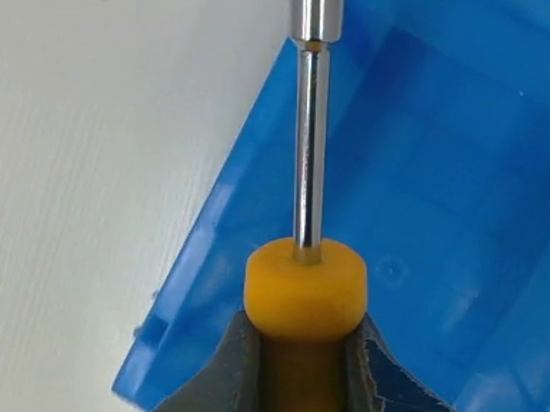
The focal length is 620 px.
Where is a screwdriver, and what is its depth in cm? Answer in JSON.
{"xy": [307, 282], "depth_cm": 11.9}
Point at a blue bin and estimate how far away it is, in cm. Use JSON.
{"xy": [543, 145], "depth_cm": 30.6}
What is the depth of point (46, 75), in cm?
34.8
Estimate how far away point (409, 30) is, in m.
0.303
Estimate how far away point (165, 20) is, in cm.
33.3
